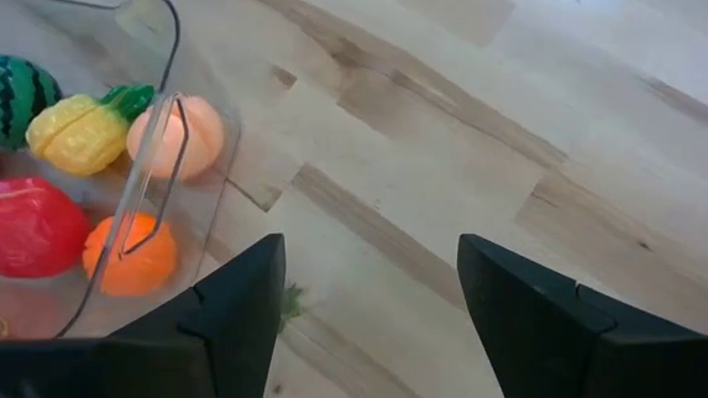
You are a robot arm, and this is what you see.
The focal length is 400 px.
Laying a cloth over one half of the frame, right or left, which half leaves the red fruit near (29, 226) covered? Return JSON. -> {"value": "left"}
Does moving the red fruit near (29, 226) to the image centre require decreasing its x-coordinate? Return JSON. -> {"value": "no"}
